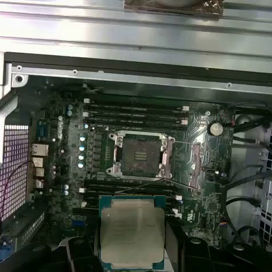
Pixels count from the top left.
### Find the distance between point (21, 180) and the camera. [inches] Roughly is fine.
Around 12 in.

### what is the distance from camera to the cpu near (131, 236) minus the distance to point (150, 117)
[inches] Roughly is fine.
Around -8 in.

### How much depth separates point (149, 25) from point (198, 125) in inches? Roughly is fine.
Around 6 in.

